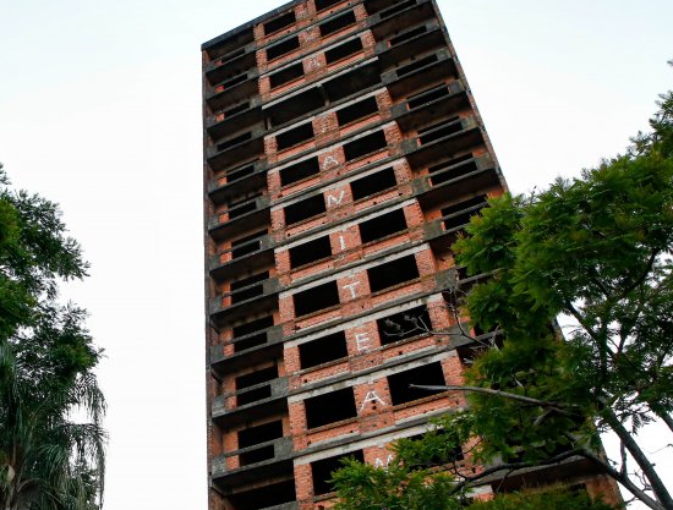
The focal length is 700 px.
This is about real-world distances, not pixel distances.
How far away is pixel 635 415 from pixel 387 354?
13.6 m

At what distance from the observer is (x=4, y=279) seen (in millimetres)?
13283

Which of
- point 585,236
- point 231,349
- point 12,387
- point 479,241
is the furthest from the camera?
point 231,349

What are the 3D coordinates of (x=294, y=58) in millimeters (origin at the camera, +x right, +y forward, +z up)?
(-2001, 33363, 9250)

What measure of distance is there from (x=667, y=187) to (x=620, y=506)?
4610 mm

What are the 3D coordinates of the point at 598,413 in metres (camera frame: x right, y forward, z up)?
(3.48, 9.34, -2.12)

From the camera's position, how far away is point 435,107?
92.7 ft

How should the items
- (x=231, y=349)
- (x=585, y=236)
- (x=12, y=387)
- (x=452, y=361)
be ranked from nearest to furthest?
(x=585, y=236)
(x=12, y=387)
(x=452, y=361)
(x=231, y=349)

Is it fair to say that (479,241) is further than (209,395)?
No

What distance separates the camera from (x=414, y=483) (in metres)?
10.9

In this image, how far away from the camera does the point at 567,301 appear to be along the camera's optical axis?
975 cm

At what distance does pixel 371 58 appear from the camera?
30.6m

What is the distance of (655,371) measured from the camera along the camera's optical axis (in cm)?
931

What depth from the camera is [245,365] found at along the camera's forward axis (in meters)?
25.9

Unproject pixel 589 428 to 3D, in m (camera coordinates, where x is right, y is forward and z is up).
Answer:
(3.55, 9.88, -2.45)

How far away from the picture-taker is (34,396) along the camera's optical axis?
16.7m

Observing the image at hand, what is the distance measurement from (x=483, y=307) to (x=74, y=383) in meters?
11.4

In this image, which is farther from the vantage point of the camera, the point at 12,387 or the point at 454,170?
the point at 454,170

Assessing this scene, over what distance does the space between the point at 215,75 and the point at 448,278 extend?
726 inches

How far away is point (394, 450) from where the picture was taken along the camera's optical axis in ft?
38.7

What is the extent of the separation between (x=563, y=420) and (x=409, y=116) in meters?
19.7

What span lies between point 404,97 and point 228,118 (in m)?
8.31
